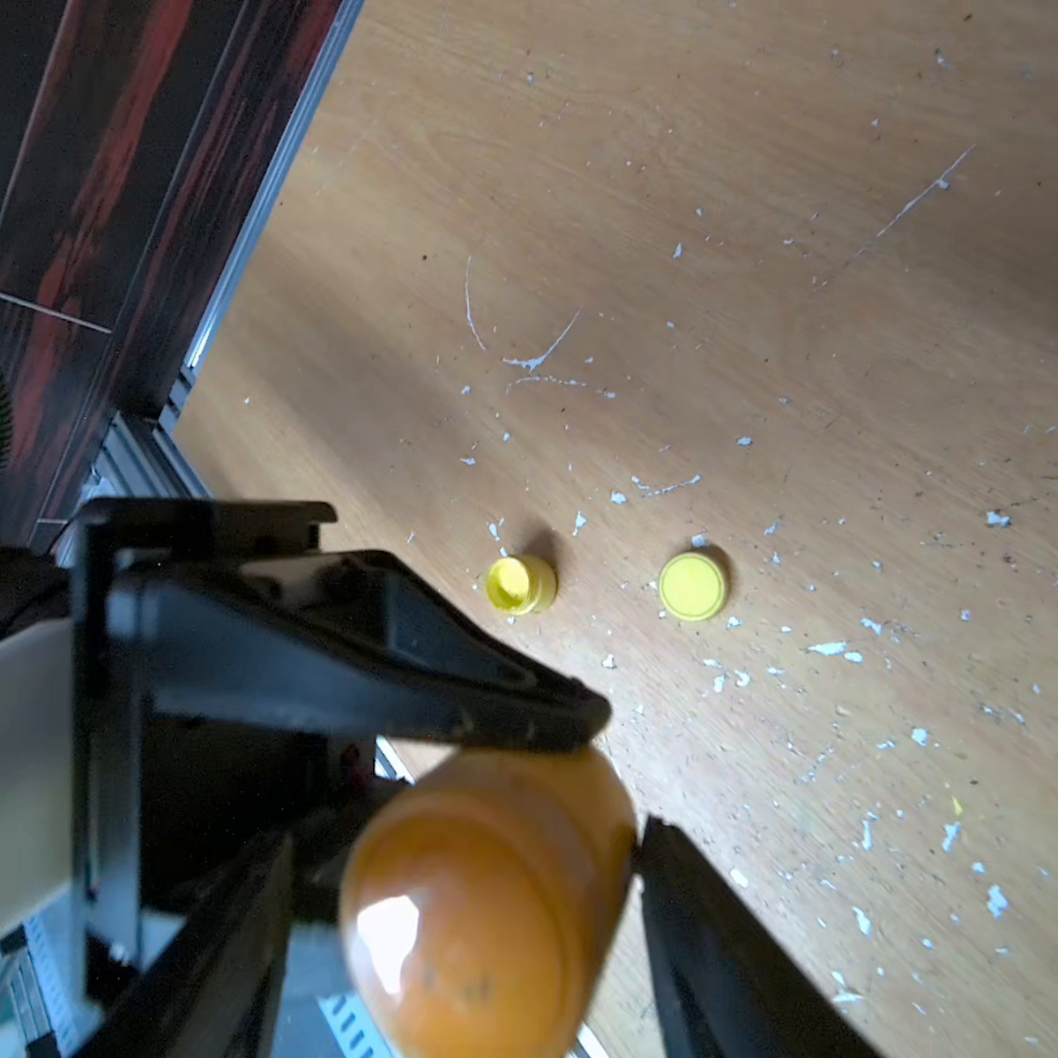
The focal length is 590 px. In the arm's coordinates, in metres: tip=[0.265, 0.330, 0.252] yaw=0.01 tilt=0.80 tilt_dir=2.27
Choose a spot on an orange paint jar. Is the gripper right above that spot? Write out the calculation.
Orange paint jar: pixel (486, 907)
Spot straight below the gripper: (453, 861)
Error right in the picture ≈ 0.017 m
Error up in the picture ≈ 0.005 m (as if seen from straight overhead; perspective puts the point's pixel below the landing spot)
Picture right, in the arm's axes = (cos(yaw), sin(yaw)) = (cos(0.01), sin(0.01)) = (1.000, 0.010)
Picture up, in the arm's axes = (-sin(yaw), cos(yaw)) = (-0.010, 1.000)
Move = error right × picture right + error up × picture up = 0.017 × (1.000, 0.010) + 0.005 × (-0.010, 1.000) = (0.017, 0.005) m
Target = tip + move = (0.265, 0.330) + (0.017, 0.005) = (0.282, 0.335) m
Distance to move = √(0.017² + 0.005²) = 0.018 m
Lined up (within 0.02 m)? 0.018 < 0.02, so yes
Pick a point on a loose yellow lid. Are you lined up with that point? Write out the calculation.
Loose yellow lid: pixel (691, 587)
Spot straight below the gripper: (453, 861)
Error right in the picture ≈ -0.010 m (as if seen from straight overhead; perspective puts the point's pixel right of the landing spot)
Error up in the picture ≈ 0.047 m
Picture right, in the arm's axes = (cos(yaw), sin(yaw)) = (cos(0.01), sin(0.01)) = (1.000, 0.010)
Picture up, in the arm's axes = (-sin(yaw), cos(yaw)) = (-0.010, 1.000)
Move = error right × picture right + error up × picture up = -0.010 × (1.000, 0.010) + 0.047 × (-0.010, 1.000) = (-0.010, 0.047) m
Target = tip + move = (0.265, 0.330) + (-0.010, 0.047) = (0.255, 0.377) m
Distance to move = √((-0.010)² + 0.047²) = 0.048 m
Lined up (within 0.02 m)? 0.048 ≥ 0.02, so no
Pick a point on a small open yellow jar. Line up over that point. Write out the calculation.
Small open yellow jar: pixel (520, 584)
Spot straight below the gripper: (453, 861)
Error right in the picture ≈ -0.100 m (as if seen from straight overhead; perspective puts the point's pixel right of the landing spot)
Error up in the picture ≈ 0.050 m
Picture right, in the arm's axes = (cos(yaw), sin(yaw)) = (cos(0.01), sin(0.01)) = (1.000, 0.010)
Picture up, in the arm's axes = (-sin(yaw), cos(yaw)) = (-0.010, 1.000)
Move = error right × picture right + error up × picture up = -0.100 × (1.000, 0.010) + 0.050 × (-0.010, 1.000) = (-0.101, 0.049) m
Target = tip + move = (0.265, 0.330) + (-0.101, 0.049) = (0.164, 0.379) m
Distance to move = √((-0.101)² + 0.049²) = 0.112 m
Already lined up (within 0.02 m)? 0.112 ≥ 0.02, so no
